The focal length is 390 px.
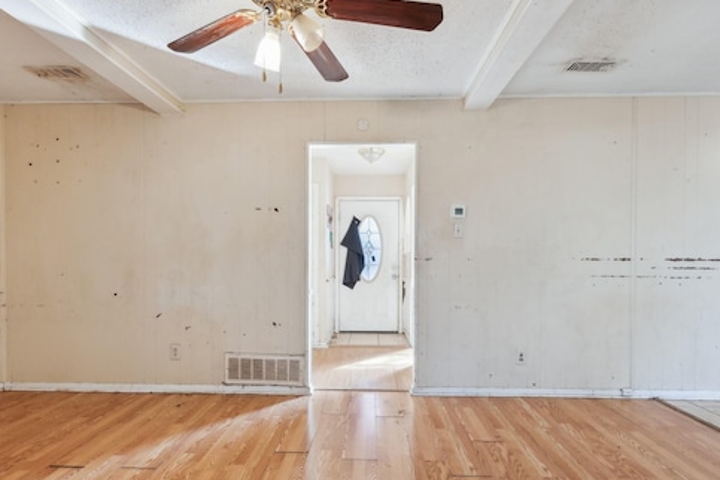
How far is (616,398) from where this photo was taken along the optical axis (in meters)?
2.98

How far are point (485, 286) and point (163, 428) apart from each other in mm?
2547

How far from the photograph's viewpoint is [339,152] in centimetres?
464

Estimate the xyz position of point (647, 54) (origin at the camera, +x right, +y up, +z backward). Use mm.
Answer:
(1824, 1160, -2578)

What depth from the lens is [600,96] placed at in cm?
319

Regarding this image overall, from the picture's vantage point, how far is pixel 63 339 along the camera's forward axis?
319cm

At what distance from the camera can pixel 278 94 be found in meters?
3.19

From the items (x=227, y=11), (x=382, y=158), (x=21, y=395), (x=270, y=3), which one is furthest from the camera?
(x=382, y=158)

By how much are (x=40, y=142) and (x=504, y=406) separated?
431 cm

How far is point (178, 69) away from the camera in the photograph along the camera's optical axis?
2.79 metres

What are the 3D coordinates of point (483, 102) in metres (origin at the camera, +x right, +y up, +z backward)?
(0.95, 1.04, -3.08)

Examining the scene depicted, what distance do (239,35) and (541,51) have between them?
1.86 m

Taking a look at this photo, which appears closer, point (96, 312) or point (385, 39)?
point (385, 39)

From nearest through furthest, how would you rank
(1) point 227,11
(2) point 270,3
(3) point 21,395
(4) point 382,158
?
(2) point 270,3, (1) point 227,11, (3) point 21,395, (4) point 382,158

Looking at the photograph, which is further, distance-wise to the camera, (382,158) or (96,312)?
(382,158)

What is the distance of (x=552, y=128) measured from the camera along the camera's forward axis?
10.5ft

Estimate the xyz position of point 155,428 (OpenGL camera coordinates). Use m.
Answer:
(-1.32, -1.23, -2.41)

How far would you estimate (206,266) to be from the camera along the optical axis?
323cm

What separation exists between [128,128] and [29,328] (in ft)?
6.16

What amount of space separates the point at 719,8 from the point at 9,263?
5.11 metres

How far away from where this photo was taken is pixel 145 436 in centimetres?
230

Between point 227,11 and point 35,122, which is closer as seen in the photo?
point 227,11

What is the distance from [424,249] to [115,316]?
8.65 feet
